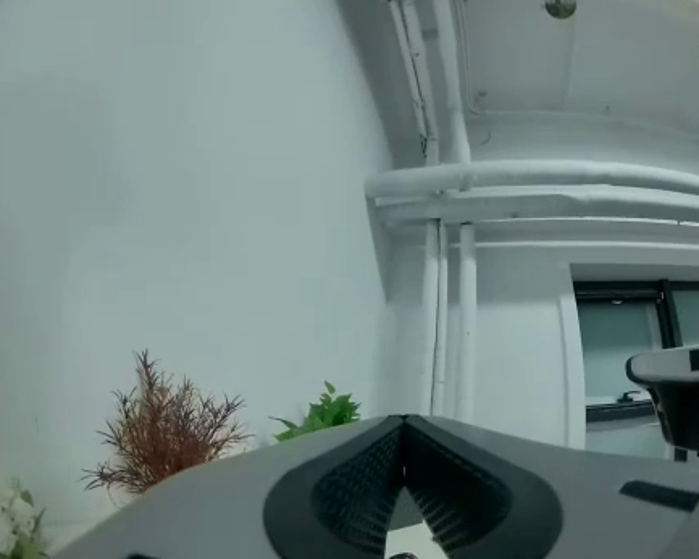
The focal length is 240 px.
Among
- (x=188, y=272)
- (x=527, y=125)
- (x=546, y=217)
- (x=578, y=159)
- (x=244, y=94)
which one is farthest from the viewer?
(x=527, y=125)

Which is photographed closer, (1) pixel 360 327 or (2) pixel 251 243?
(2) pixel 251 243

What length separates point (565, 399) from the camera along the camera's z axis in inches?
33.40

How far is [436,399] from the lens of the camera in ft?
3.217

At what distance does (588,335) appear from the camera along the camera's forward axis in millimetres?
1112

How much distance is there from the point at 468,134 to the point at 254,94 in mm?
1670

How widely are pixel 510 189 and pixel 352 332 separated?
1100mm

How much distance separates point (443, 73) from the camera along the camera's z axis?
1.287 m

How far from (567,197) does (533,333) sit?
2.515 ft

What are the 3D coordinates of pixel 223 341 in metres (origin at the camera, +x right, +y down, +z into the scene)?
(-0.277, 0.130, 0.513)

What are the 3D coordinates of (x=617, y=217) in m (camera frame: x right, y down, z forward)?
(1.450, -0.396, 0.844)

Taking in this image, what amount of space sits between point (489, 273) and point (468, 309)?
1.305 feet

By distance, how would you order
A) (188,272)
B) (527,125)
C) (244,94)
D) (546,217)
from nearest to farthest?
(188,272)
(244,94)
(546,217)
(527,125)

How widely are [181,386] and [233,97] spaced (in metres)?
0.640

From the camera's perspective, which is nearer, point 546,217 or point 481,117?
point 546,217

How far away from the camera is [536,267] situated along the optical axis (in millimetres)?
1190

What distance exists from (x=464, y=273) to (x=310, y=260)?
79.6 centimetres

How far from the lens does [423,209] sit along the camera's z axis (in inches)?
50.69

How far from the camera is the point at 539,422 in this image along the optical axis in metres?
0.870

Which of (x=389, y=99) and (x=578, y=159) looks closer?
(x=578, y=159)

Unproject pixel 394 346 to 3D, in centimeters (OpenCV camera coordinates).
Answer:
(25.9, 39.6, 138.2)

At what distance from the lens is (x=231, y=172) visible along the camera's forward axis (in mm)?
543

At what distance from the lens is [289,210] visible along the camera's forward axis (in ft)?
2.403
